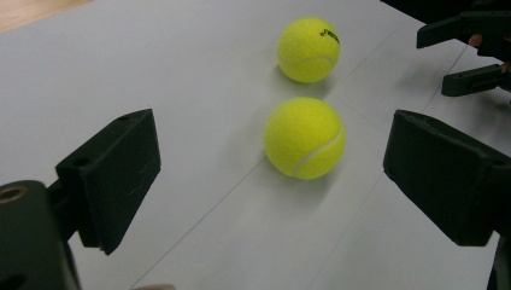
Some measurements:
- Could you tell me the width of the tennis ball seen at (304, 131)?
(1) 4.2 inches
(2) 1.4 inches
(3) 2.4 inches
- (3)
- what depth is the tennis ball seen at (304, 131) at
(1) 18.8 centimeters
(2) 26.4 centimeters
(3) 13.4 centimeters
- (1)
